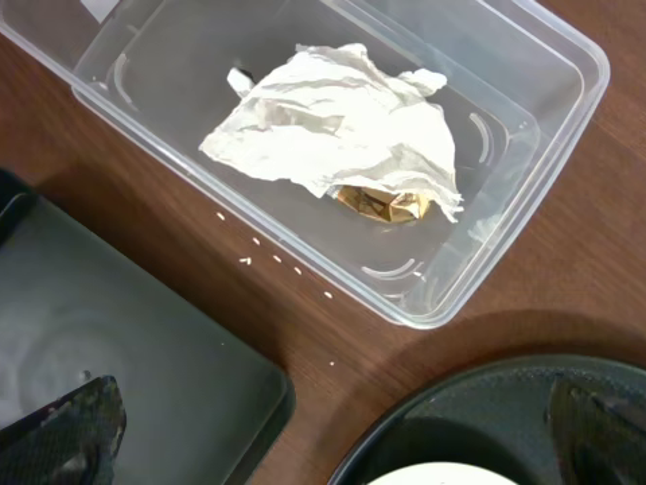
how far is the spot at [0, 229] from the spot at [218, 278] in real life
[millimetres] No need to be exact. Answer in a sentence.
Answer:
Measured point to point, the spot at [218, 278] and the spot at [0, 229] are 168 mm apart.
Tell me how far into the scene the spot at [621, 342] sits, measured from the camera. [millimetres] No need to be exact. Answer in a sentence.
Answer:
From the viewpoint of this photo, the spot at [621, 342] is 314 mm away.
Tell me the distance from the viewpoint to the spot at [463, 352]. [millimetres] No need to be exact. Answer in a sentence.
Answer:
The camera is separated from the spot at [463, 352] by 317 mm.
Say the depth of the spot at [237, 124]. [millimetres] No need to be exact. Answer in a sentence.
Answer:
Looking through the camera, the spot at [237, 124] is about 293 mm away.
What's the range from the camera to the spot at [246, 208], in millimetres? No need to be exact. Answer in a sentence.
Answer:
The distance from the camera to the spot at [246, 208] comes out to 329 mm.
Does the gap between the lens and the spot at [146, 388] exceed 130 mm? Write 1 for yes and 0 for no.
Answer:
1
What is the distance between the camera and the spot at [218, 278], in millimetres? No need to be exact. Tell me briefly.
Answer:
The spot at [218, 278] is at a depth of 328 mm.
